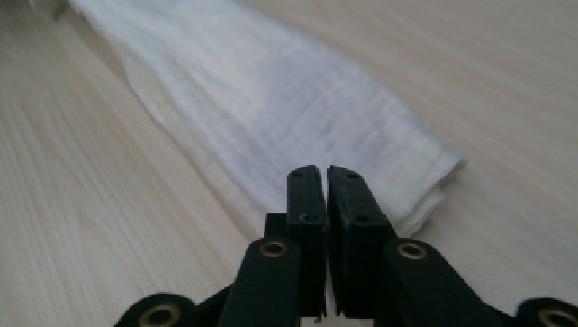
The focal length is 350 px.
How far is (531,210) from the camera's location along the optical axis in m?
0.134

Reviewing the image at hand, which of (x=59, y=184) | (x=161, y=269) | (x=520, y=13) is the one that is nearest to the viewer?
(x=161, y=269)

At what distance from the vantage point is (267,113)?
160 millimetres

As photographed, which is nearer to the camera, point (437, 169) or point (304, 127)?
point (437, 169)

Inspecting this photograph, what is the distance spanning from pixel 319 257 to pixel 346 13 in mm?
176

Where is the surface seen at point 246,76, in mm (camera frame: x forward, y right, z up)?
(173, -21, 43)

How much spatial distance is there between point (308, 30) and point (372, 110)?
0.282 ft

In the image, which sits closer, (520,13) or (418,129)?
(418,129)

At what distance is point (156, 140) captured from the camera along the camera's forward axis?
0.175 meters

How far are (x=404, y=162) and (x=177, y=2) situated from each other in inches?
7.03

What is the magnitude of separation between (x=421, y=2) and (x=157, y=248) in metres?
0.196

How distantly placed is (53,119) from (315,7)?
167mm

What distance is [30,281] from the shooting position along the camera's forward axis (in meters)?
0.145

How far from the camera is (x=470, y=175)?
14.5cm

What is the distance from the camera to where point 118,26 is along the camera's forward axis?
0.691ft

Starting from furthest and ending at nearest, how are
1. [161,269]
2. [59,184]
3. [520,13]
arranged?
1. [520,13]
2. [59,184]
3. [161,269]

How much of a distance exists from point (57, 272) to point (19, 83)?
0.451ft

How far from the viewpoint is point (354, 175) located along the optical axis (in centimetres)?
9.2

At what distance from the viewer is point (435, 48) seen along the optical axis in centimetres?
18.4

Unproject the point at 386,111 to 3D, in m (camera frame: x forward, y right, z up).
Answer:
(0.138, 0.039, 0.021)

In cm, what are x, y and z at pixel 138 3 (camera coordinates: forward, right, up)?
(21.5, -9.4, 10.0)

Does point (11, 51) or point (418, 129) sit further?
point (11, 51)

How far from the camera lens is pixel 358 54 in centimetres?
18.8
